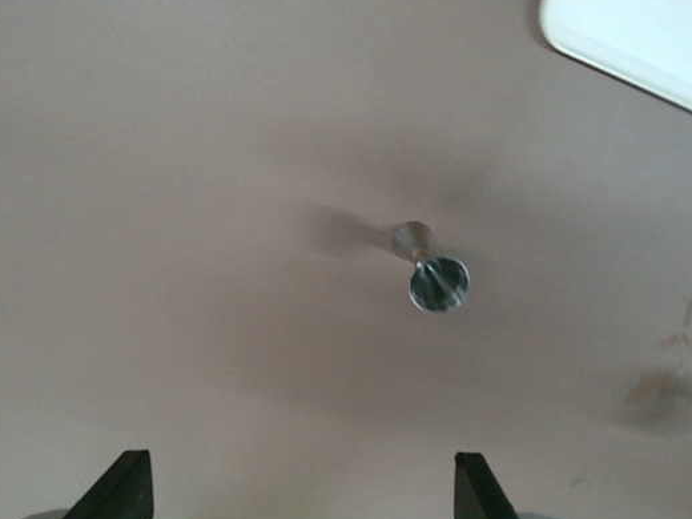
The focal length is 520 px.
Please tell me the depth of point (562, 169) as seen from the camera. 49.5 cm
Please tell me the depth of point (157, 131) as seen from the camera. 45.7 cm
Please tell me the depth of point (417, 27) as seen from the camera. 44.4 cm
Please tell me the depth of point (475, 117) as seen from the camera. 47.3 cm
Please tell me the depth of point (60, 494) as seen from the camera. 58.5 cm
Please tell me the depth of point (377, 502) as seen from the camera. 62.0 cm
